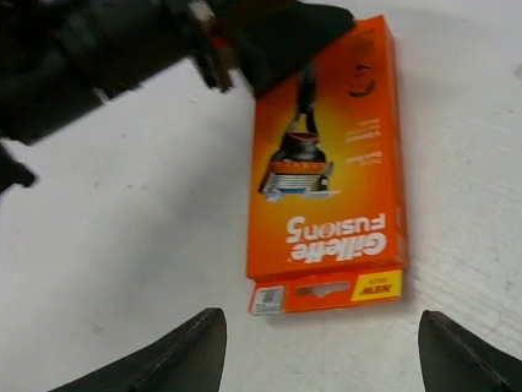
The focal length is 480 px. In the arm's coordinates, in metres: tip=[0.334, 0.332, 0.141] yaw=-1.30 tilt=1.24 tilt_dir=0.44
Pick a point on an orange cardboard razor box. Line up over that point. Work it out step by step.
Orange cardboard razor box: at (326, 203)
Where the gripper would land: (421, 360)
Gap right in the picture ≈ -0.048 m
Gap up in the picture ≈ 0.094 m
Picture right, in the arm's axes = (cos(yaw), sin(yaw)) = (cos(-1.30), sin(-1.30)) = (0.267, -0.964)
Picture up, in the arm's axes = (-sin(yaw), cos(yaw)) = (0.964, 0.267)
Move = gap right × picture right + gap up × picture up = -0.048 × (0.267, -0.964) + 0.094 × (0.964, 0.267) = (0.078, 0.071) m
New position = tip + move = (0.334, 0.332) + (0.078, 0.071) = (0.412, 0.403) m
Length of the move = √(0.078² + 0.071²) = 0.105 m
Lined up before moving (within 0.02 m)? 0.105 ≥ 0.02, so no
